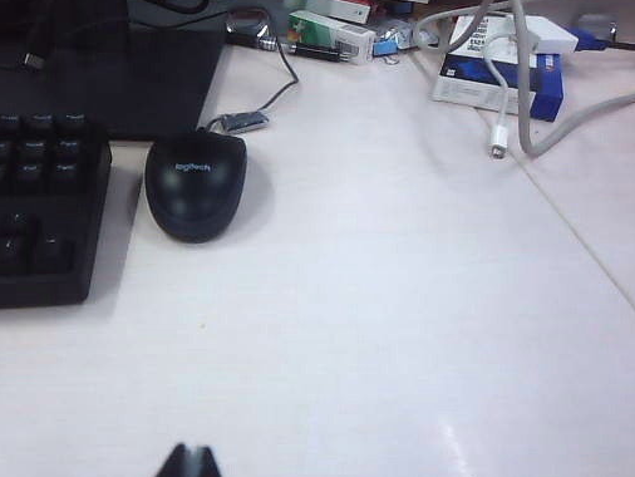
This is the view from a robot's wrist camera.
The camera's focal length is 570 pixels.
Prompt: What's the fingertip-to-target distance if the target is the black mouse at <193, 170>?
Response: 244 mm

